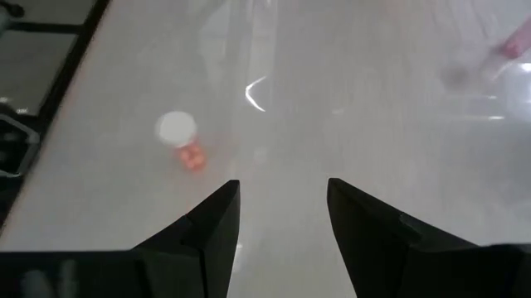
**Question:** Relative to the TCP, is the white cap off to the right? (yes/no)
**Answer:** no

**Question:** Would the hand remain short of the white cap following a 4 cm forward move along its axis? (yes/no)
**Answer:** yes

